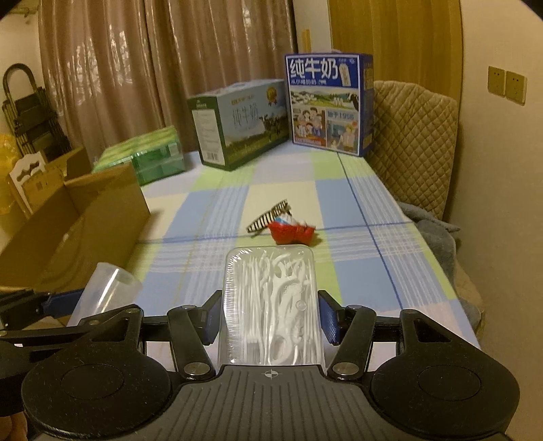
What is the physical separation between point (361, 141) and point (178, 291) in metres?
0.561

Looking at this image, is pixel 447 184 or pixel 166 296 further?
pixel 447 184

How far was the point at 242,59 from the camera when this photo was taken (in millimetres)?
1235

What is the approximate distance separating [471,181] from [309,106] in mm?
645

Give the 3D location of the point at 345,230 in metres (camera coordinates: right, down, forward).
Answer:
(0.125, -0.006, 0.415)

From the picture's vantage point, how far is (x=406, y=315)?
8.1 centimetres

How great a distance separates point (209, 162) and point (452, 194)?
3.024 ft

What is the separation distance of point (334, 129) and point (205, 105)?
34.2 centimetres

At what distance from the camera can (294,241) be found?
393mm

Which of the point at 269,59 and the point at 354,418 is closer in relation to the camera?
the point at 354,418

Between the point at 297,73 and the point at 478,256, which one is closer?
the point at 297,73

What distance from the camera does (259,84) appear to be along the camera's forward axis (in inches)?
23.69

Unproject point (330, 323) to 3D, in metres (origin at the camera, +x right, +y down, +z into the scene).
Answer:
(0.027, 0.039, 0.106)

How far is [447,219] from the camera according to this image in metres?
0.886

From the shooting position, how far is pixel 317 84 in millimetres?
581

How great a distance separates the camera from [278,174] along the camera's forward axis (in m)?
0.597

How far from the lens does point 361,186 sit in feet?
1.712

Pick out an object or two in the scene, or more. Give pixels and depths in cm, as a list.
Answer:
- floss pick box [270,305]: 12.4 cm
- cardboard box [78,224]: 27.8 cm
- cup [109,292]: 15.6 cm
